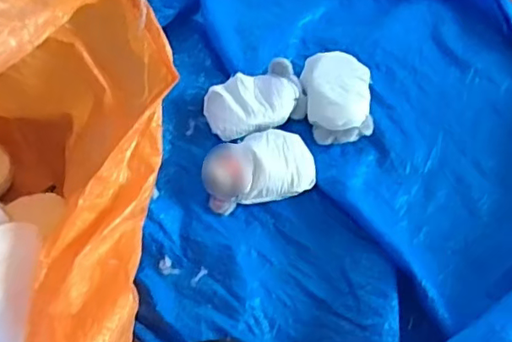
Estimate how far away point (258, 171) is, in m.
0.905
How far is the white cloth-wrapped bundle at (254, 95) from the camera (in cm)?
102.3
